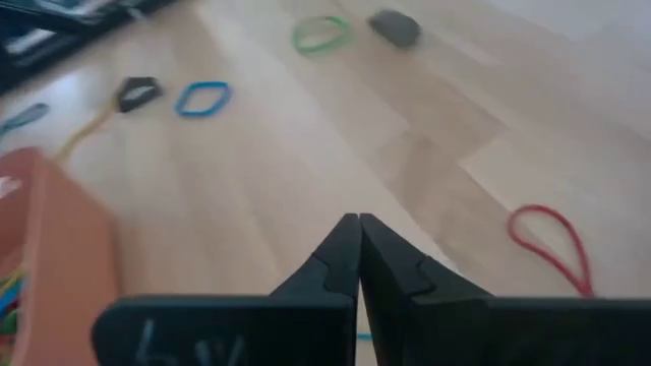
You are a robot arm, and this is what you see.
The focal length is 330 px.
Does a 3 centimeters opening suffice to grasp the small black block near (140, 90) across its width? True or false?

False

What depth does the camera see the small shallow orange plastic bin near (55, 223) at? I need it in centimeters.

21 centimeters

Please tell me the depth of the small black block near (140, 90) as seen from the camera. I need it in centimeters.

39 centimeters

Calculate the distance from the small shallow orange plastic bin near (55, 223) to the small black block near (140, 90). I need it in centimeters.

23 centimeters

